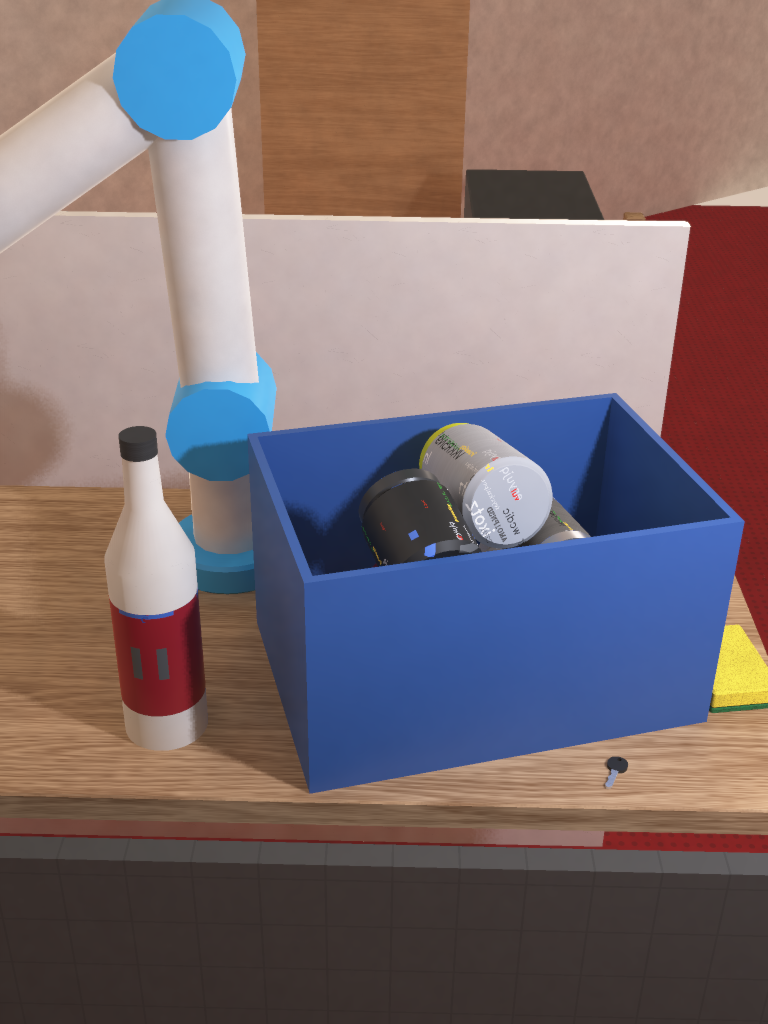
Estimate how far from the lens the bottle at (x=154, y=607) is.
Answer: 40.6 in.
Depth to the jar at (x=489, y=483), please.
Answer: Roughly 41.4 in.
20 in: is the point at (x=609, y=702) farther than that from the camera? Return a boolean.
Answer: true
depth check: the point at (x=731, y=608) beyond the point at (x=683, y=669)? Return a boolean.
Answer: true
Say whether the point at (x=650, y=689) is located less than 24 in from the camera that shot this. Return a boolean.
Answer: false
